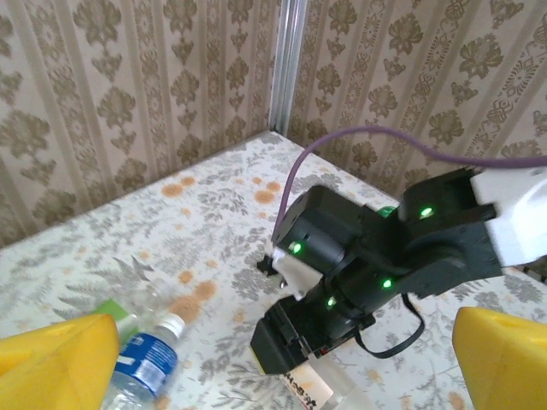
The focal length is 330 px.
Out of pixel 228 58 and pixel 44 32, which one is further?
pixel 228 58

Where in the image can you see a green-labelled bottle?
[114, 312]

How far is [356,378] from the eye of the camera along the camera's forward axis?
0.42 m

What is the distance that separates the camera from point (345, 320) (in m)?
0.30

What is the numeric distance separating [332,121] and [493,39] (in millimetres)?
358

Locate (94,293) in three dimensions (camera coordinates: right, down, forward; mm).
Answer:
(-258, 125, 469)

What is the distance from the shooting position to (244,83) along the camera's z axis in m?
0.76

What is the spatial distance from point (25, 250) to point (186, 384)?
1.103 feet

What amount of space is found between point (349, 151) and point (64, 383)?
0.80 meters

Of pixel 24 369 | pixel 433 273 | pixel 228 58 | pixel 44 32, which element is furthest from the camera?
pixel 228 58

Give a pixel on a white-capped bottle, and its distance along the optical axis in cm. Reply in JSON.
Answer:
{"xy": [147, 366], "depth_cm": 34.6}

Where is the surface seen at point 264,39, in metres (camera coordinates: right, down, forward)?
(-0.027, -0.371, 0.740)

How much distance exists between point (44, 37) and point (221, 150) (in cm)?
41.5

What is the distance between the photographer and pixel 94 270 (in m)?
0.50

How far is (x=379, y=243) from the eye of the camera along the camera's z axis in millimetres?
266

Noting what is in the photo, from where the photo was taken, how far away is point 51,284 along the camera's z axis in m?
0.47

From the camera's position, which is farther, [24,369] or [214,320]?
[214,320]

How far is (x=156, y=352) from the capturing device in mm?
358

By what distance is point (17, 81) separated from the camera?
1.416ft
